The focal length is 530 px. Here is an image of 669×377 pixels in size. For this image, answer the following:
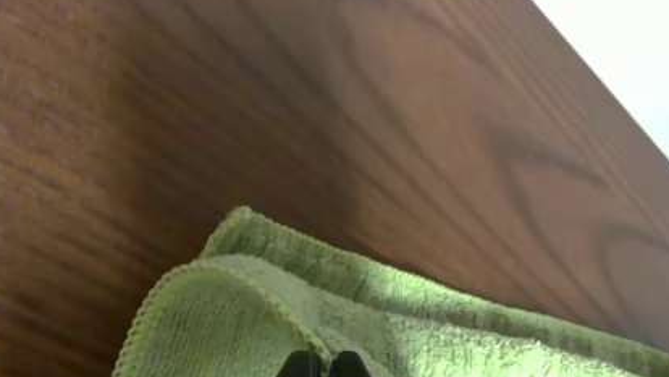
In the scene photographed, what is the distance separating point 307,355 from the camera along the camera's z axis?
8.9 centimetres

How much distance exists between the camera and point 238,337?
149mm

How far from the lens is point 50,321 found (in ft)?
0.412

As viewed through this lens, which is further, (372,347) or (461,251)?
(461,251)

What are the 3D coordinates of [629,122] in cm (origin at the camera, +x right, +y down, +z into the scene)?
(19.1, -4.3, 34.4)

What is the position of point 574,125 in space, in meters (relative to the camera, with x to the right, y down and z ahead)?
(0.135, -0.035, 0.299)

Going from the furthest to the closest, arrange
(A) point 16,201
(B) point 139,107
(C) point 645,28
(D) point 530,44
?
(C) point 645,28
(D) point 530,44
(B) point 139,107
(A) point 16,201

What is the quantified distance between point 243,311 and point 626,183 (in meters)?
0.271

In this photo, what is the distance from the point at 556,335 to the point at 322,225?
13.5 centimetres

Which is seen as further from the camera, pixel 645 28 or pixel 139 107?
pixel 645 28

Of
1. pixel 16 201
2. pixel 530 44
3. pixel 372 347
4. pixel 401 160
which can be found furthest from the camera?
pixel 530 44

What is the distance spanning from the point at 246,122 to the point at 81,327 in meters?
0.078

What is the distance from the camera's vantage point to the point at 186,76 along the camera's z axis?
0.524 feet

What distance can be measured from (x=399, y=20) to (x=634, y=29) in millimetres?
188

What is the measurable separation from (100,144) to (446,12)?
0.562 ft

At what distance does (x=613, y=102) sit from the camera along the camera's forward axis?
33.4 cm

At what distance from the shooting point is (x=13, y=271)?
12.3 centimetres

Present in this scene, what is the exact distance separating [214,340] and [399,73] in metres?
0.130

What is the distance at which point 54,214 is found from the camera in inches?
5.13

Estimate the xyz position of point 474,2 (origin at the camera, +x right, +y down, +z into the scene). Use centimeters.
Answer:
(6.9, -9.2, 26.1)

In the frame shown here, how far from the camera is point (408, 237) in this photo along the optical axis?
20.3 cm

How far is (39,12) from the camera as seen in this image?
137 mm

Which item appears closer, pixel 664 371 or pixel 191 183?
pixel 191 183
